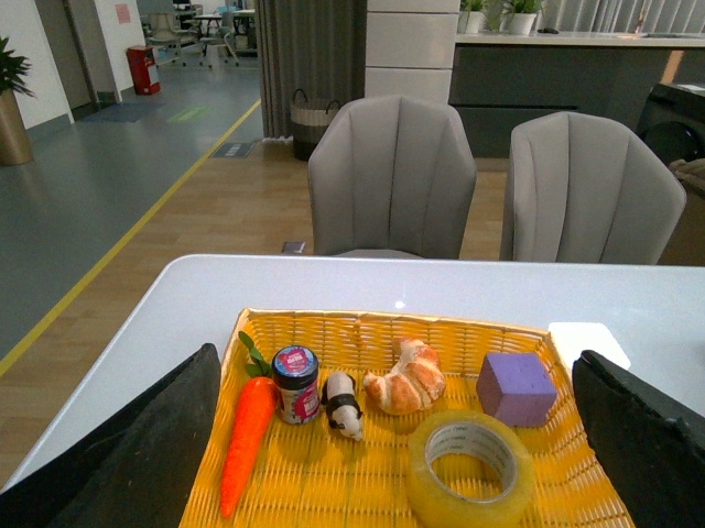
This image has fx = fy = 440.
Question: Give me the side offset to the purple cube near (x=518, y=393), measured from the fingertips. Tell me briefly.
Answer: Approximately 16.2cm right.

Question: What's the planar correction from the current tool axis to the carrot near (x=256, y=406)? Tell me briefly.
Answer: Shift 10.6cm left and 27.8cm down.

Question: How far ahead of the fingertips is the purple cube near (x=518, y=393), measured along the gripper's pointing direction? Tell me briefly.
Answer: 24.7cm more.

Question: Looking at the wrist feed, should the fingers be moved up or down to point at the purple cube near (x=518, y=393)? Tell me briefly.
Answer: Go down.

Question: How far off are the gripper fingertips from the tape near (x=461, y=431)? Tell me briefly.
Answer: 37.2cm away.

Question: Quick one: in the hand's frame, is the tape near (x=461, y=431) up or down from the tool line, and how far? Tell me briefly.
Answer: It's 28.5cm down.

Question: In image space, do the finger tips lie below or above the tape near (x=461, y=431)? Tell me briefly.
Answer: In the photo, the finger tips are above the tape near (x=461, y=431).

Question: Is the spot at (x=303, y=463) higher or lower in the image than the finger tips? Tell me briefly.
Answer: In the image, the spot at (x=303, y=463) appears lower than the finger tips.

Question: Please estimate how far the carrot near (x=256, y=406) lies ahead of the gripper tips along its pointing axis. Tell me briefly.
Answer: Still 24.3cm.

